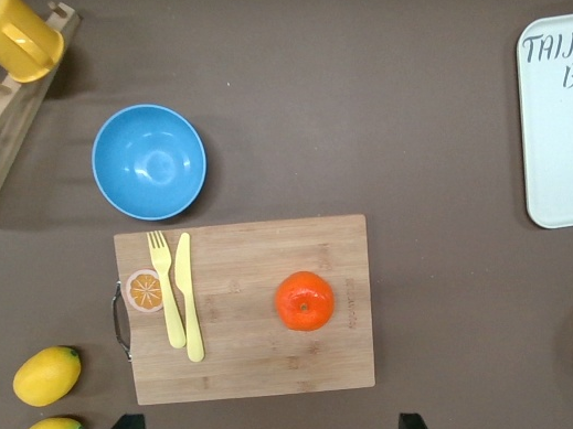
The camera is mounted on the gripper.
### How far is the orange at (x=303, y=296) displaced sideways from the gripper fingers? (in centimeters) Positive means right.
+1.3

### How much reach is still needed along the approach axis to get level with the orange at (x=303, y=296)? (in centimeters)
34.7

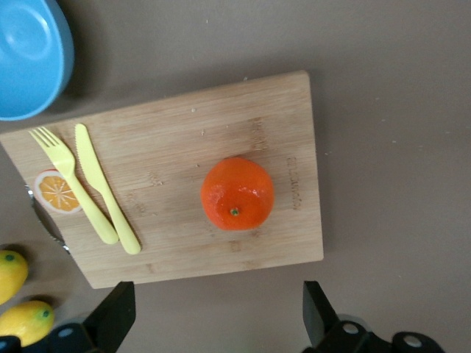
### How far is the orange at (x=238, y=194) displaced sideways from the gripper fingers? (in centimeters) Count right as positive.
+1.0

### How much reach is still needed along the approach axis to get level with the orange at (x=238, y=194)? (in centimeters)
10.3

